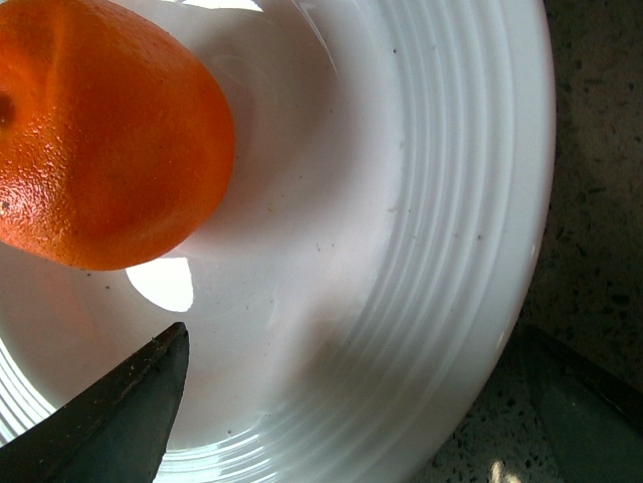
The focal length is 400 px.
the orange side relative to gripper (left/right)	Left.
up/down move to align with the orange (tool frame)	Up by 4.7 cm.
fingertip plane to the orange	1.3 cm.
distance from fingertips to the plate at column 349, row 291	1.3 cm.
